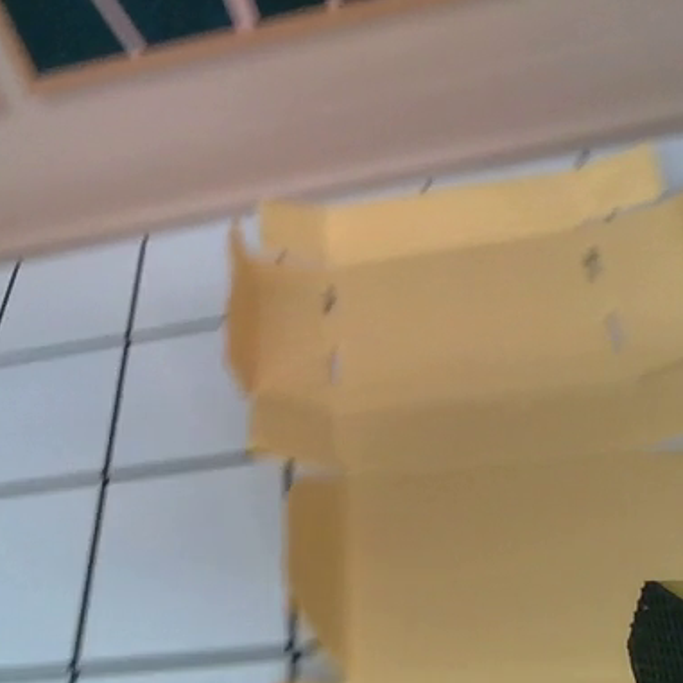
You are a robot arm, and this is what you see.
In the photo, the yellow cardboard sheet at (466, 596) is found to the right of the gripper.
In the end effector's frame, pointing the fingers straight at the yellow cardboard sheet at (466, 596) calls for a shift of 7.6 centimeters to the right and 14.1 centimeters down.
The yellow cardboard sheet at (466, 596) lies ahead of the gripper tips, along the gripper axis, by 14.7 centimeters.
